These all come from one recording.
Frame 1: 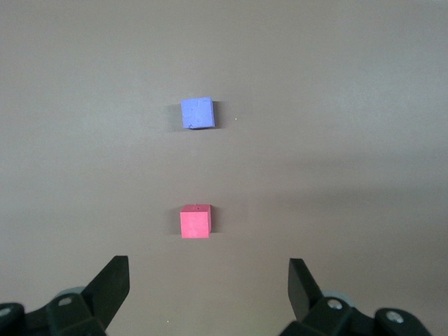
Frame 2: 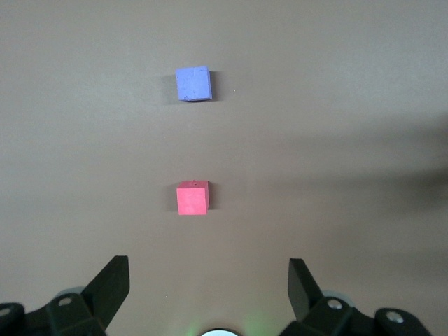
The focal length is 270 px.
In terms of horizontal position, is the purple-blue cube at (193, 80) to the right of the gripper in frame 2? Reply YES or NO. NO
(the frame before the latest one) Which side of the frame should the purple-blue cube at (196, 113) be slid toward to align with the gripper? right
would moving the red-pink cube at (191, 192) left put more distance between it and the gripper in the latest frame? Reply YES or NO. YES
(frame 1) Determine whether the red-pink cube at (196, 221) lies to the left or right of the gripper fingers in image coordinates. left
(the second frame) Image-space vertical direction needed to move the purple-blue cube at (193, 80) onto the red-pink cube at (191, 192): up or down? down
